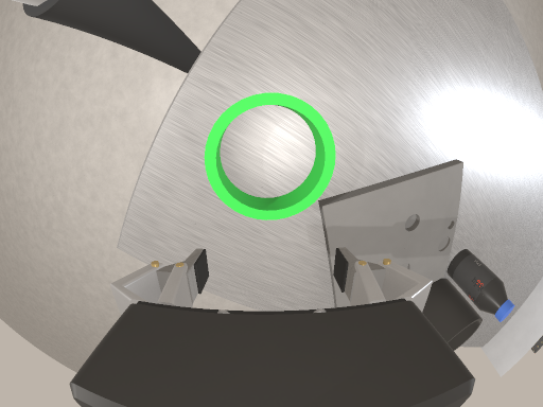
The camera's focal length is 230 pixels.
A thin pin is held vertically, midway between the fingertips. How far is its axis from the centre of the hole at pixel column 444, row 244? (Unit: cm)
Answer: 23
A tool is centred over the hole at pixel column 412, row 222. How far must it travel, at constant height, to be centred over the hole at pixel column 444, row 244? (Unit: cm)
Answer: 8
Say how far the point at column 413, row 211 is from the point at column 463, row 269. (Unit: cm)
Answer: 16
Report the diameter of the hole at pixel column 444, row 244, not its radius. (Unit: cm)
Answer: 2
